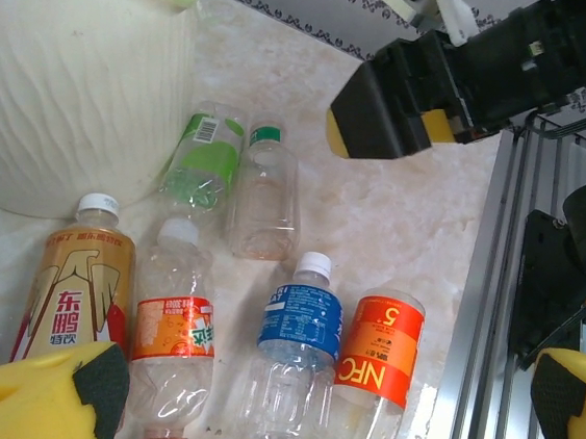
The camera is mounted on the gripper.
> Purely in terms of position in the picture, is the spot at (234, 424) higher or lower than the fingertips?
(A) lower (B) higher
(A) lower
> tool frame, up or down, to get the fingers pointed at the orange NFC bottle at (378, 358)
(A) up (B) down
(B) down
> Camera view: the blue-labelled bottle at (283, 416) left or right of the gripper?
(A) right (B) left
(B) left
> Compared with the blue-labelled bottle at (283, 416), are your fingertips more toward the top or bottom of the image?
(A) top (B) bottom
(A) top
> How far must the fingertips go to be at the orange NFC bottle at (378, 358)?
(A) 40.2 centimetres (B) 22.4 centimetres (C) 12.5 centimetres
(B) 22.4 centimetres
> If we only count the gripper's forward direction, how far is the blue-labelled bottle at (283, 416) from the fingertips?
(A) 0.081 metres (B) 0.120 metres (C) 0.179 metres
(B) 0.120 metres
